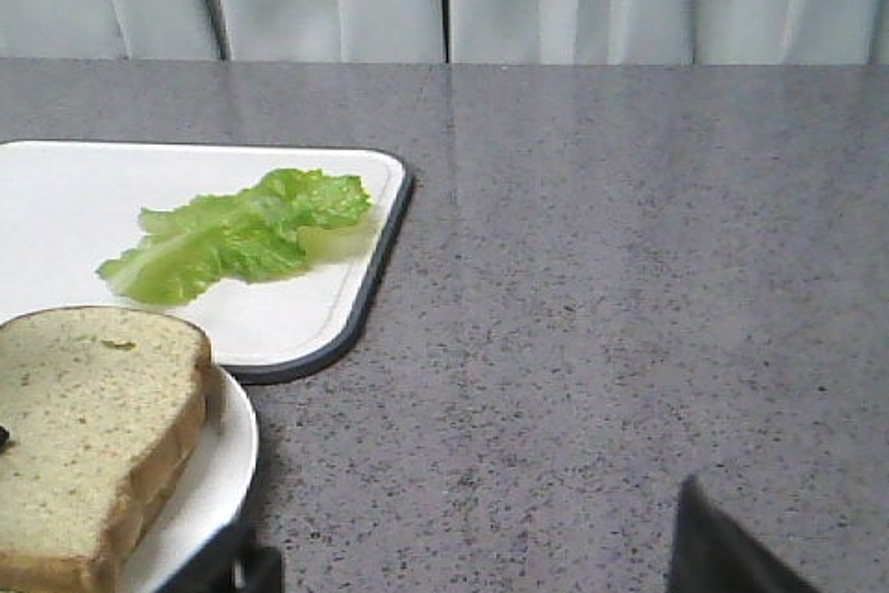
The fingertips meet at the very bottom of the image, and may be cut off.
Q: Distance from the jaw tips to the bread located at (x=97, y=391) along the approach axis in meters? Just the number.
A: 0.237
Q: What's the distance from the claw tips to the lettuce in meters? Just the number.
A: 0.414
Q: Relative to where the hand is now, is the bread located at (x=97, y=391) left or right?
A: left
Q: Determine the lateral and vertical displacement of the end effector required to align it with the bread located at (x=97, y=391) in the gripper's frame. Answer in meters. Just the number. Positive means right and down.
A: (-0.147, 0.080)
